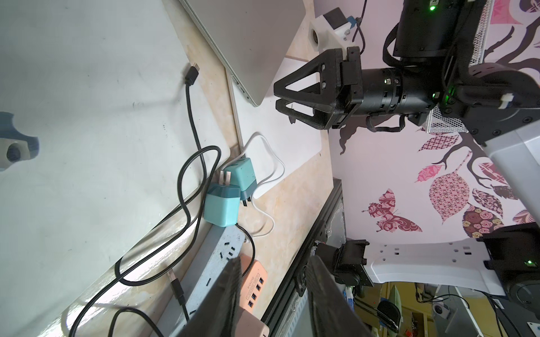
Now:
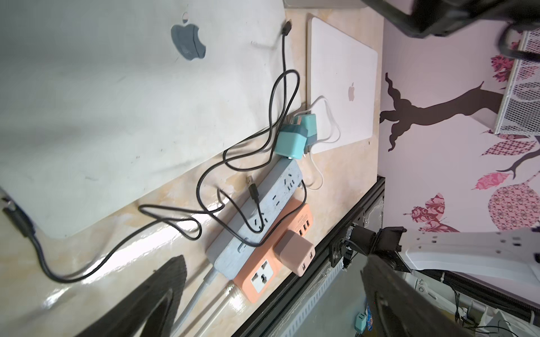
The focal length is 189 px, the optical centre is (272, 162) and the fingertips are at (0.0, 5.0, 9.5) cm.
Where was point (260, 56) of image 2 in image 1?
[152, 117]
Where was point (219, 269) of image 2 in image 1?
out of view
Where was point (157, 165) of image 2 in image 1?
out of view
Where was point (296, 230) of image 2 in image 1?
[245, 303]
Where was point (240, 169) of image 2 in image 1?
[147, 278]
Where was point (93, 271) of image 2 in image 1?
out of view
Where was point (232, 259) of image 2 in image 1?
out of view
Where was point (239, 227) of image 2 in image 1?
out of view
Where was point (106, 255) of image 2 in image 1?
out of view
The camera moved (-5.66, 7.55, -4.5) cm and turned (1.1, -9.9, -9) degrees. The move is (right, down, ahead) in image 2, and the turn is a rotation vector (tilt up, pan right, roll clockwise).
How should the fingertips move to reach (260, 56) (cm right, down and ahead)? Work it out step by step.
Same point in image 1: (152, 117)
Lens distortion: small
With the camera's turn undone = (152, 117) rotated by (-1.1, 9.9, 9) degrees = (201, 110)
Shift in x = 201 − 260 = -59 px
Pixels from centre = 201 − 272 = -71 px
Depth = (focal length × move right − pixels from centre × move ahead) ÷ shift = (189 × (-5.66) − (-71) × (-4.5)) ÷ (-59) = (-1069.74 − 319.5) ÷ (-59) = -1389.24 ÷ (-59) = 23.5 cm
Right of the camera ≈ -1.5 cm
Down from the camera ≈ -12.4 cm
Offset = (right, down, depth) − fingertips = (-1.5, -12.4, 23.5) − (0.0, 5.0, 9.5) = (-1.5, -17.4, 14.0) cm
If I closed now, would that point be between the fingertips? no
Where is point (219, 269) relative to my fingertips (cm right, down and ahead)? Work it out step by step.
Same point in image 1: out of view, so can't triangulate
Estimated depth ≈ 21.9 cm
Right of the camera ≈ -6.1 cm
Down from the camera ≈ 11.6 cm
Offset = (right, down, depth) − fingertips = (-6.1, 11.6, 21.9) − (0.0, 5.0, 9.5) = (-6.1, 6.6, 12.4) cm
If I closed now, would that point be between the fingertips? no
